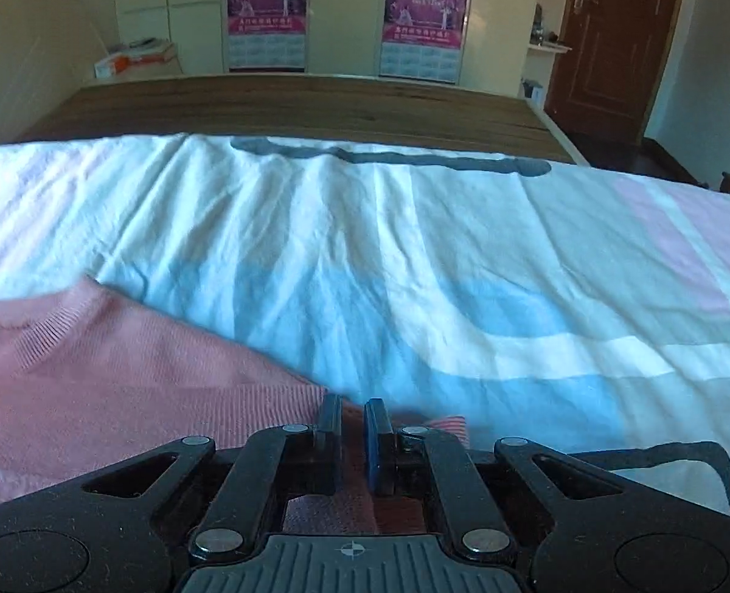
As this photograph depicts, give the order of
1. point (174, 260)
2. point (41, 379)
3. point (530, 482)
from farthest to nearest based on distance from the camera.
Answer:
point (174, 260) → point (41, 379) → point (530, 482)

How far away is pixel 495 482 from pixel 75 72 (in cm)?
218.9

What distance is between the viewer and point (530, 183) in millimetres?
305

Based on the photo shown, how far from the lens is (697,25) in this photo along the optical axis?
6.489 ft

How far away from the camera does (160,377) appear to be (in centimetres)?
16.4

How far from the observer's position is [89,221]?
0.244m

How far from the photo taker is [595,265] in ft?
0.788

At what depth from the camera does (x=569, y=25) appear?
221.6cm

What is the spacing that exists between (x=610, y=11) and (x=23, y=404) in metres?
3.180

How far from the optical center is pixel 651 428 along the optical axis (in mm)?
163

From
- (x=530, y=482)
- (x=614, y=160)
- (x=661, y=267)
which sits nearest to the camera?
(x=530, y=482)

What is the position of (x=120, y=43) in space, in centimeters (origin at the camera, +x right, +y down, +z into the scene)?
(-126.6, -133.0, 185.4)

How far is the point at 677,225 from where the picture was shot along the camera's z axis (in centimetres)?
28.6

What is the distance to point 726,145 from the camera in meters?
1.943

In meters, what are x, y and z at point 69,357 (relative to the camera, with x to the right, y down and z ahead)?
(-0.127, 0.026, 0.165)

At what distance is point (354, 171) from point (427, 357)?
0.157 meters

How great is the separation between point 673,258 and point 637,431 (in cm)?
15.5

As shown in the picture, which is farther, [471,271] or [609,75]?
[609,75]

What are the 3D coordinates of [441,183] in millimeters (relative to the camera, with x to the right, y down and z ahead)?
(51, -75, 294)

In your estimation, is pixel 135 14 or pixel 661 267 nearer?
pixel 661 267

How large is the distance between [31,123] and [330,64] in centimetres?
140.9

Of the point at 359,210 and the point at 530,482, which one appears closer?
the point at 530,482

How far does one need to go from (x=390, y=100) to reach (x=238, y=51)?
1.017 m
